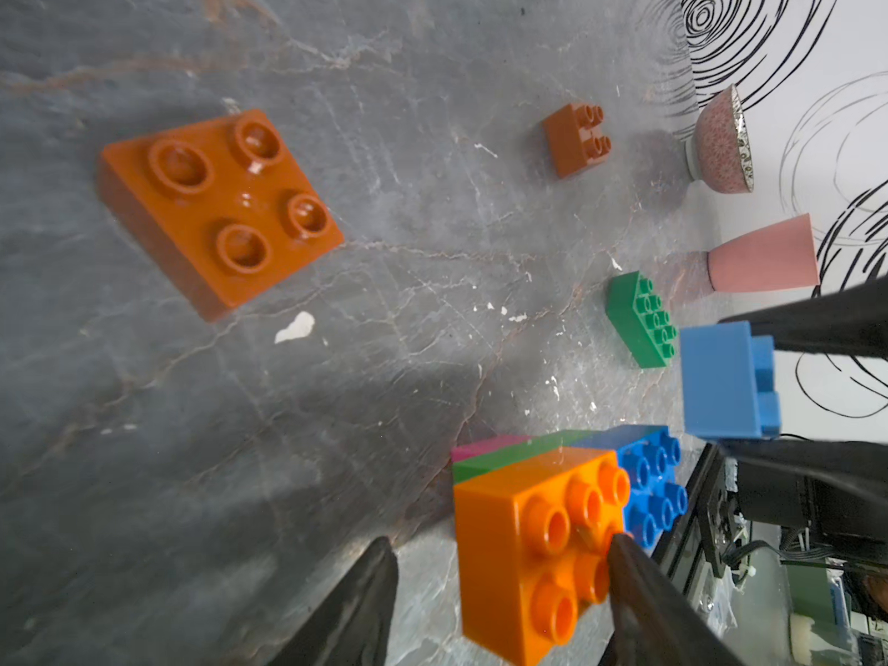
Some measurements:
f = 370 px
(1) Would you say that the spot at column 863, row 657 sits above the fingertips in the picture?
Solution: No.
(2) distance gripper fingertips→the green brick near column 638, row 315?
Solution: 182 millimeters away.
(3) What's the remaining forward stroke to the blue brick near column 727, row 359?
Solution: 34 millimeters from the fingertips.
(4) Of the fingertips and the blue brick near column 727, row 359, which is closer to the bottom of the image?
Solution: The fingertips are nearer the bottom of the image than the blue brick near column 727, row 359.
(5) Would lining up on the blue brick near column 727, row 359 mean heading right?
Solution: Yes.
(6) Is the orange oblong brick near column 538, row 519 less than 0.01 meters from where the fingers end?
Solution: No.
